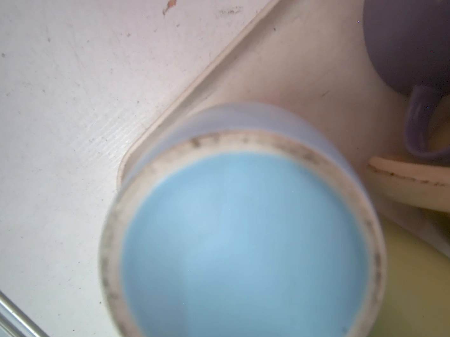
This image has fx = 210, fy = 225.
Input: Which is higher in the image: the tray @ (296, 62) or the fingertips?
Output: The tray @ (296, 62)
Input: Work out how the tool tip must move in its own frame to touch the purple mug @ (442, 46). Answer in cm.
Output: Right by 8.2 centimeters, then up by 9.7 centimeters, then forward by 4.1 centimeters
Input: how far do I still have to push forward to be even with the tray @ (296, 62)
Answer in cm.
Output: 8.4 centimeters
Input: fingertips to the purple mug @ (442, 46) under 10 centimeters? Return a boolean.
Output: False
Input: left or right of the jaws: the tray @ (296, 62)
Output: Right
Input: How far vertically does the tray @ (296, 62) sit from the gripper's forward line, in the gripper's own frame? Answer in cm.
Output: Up by 9.4 centimeters
